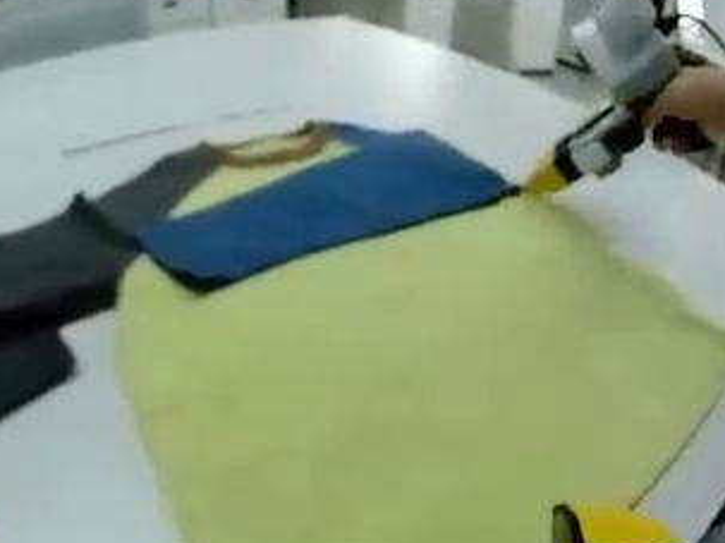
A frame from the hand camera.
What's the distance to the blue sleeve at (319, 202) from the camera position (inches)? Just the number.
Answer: 15.4
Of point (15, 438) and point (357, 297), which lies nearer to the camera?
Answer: point (15, 438)
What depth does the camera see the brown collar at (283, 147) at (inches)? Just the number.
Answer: 18.4
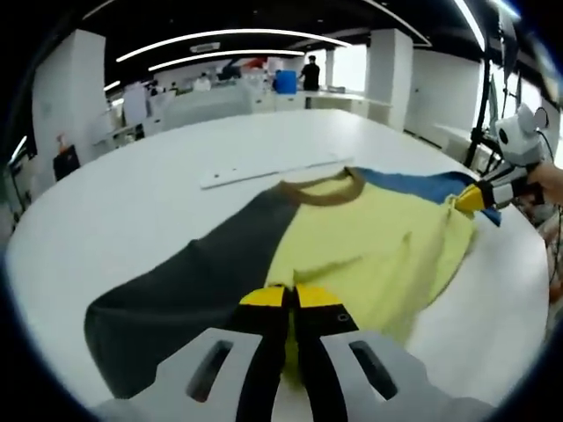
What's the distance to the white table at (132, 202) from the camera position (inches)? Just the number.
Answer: 9.3
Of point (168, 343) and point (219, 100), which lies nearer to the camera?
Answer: point (168, 343)
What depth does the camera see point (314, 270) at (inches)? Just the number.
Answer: 5.8
